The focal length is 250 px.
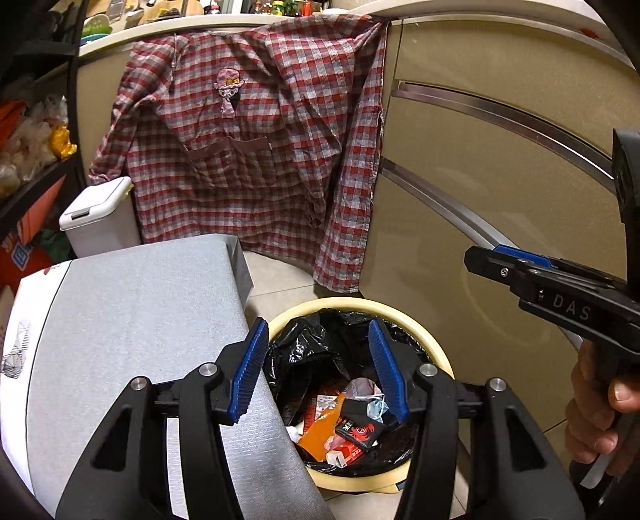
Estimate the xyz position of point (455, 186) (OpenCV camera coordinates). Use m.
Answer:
(0.209, -0.114, 0.328)

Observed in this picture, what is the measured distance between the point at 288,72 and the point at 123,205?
55.6 cm

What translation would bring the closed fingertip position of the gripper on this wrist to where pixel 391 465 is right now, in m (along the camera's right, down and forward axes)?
(0.079, 0.193, 0.064)

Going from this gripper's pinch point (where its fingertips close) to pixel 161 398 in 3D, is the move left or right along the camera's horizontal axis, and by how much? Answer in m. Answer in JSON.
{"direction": "left", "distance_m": 0.054}

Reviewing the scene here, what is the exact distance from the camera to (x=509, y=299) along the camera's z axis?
0.870ft

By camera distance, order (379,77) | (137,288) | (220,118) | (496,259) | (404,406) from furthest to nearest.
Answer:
(220,118), (379,77), (137,288), (496,259), (404,406)

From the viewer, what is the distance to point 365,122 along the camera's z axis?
0.466m

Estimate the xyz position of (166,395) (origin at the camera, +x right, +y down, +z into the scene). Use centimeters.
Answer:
(-5.3, 4.6, 6.3)

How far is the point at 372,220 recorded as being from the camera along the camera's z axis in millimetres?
549

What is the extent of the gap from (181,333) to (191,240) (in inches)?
7.89

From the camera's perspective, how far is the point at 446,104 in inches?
11.66

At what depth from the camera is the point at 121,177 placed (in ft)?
1.776

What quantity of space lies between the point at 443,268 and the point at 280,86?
20.59 inches

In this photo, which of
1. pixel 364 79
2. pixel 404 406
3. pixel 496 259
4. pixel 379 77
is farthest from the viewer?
pixel 364 79

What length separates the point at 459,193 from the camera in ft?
1.065

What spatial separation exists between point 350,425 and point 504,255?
405mm

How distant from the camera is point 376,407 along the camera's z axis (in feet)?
1.308

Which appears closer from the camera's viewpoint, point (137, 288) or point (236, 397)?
point (236, 397)

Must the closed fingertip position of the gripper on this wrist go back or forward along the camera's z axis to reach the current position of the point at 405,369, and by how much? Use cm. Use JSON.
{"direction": "back", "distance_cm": 5.3}

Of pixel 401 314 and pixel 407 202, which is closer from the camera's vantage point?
pixel 401 314

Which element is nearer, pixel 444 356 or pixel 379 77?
pixel 444 356

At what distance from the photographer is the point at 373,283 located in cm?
58.8

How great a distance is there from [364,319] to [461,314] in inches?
6.59

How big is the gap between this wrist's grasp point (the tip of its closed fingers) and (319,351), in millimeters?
173

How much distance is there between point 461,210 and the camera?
1.073 feet

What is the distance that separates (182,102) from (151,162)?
0.208m

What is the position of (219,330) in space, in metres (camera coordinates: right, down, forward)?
(-0.121, 0.084, 0.270)
